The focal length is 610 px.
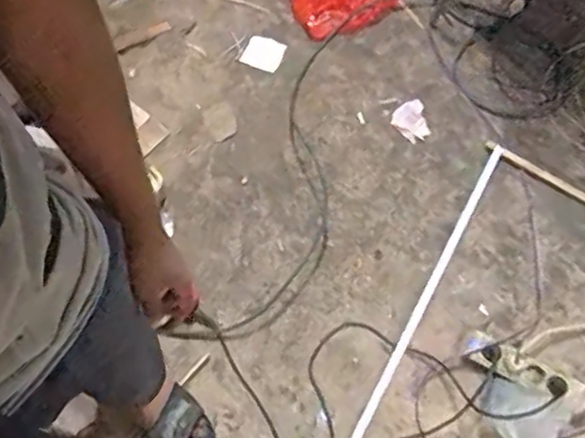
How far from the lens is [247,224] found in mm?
1371

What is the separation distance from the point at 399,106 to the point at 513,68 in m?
0.303

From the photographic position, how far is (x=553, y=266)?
4.507ft

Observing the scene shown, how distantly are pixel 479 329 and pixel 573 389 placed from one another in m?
0.190

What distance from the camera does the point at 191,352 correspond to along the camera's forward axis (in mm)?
1253

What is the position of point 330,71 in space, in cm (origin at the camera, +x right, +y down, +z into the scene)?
(9.2, -37.0, 150.9)

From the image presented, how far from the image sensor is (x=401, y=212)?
4.567 ft

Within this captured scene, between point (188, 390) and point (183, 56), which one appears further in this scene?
point (183, 56)

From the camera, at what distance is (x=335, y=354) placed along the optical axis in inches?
50.45

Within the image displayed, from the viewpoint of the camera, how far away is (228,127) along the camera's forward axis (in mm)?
1448

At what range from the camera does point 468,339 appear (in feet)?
4.202

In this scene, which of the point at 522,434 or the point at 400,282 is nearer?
the point at 522,434

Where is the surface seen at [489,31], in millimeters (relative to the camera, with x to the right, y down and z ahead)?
(494, -481, 1567)

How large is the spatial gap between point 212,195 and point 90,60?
0.963 meters

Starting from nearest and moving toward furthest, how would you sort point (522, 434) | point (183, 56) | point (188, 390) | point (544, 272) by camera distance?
point (522, 434)
point (188, 390)
point (544, 272)
point (183, 56)

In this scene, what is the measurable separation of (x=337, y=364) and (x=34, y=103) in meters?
0.953

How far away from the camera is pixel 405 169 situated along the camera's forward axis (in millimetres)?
1426

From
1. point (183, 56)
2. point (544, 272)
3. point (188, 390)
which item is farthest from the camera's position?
point (183, 56)

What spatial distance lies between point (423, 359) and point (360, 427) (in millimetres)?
183

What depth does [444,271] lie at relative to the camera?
135.8 centimetres

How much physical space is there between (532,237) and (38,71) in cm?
119.8

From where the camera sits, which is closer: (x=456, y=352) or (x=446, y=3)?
(x=456, y=352)

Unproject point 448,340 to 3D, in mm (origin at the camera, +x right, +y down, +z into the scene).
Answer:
(303, 235, 1293)
